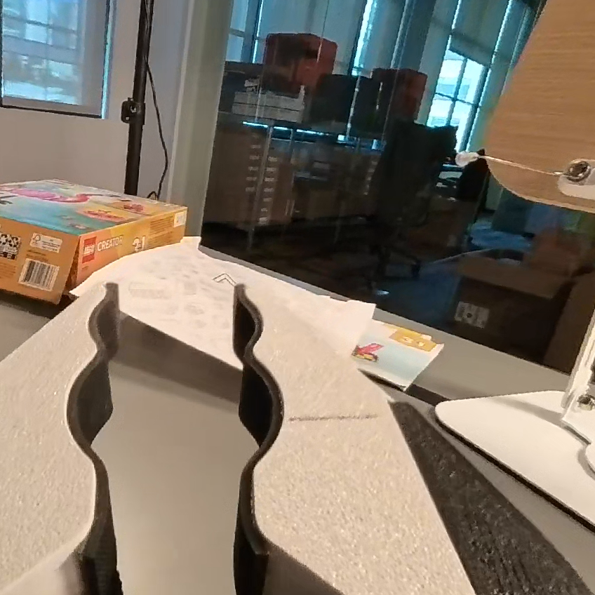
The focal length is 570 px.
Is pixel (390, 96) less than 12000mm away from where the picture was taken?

yes

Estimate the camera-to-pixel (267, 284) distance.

533mm

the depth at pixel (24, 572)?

60mm

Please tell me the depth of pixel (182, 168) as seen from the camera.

3738mm

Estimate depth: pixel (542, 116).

405mm

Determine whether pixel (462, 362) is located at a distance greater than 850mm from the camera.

no

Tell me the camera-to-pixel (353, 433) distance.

91mm

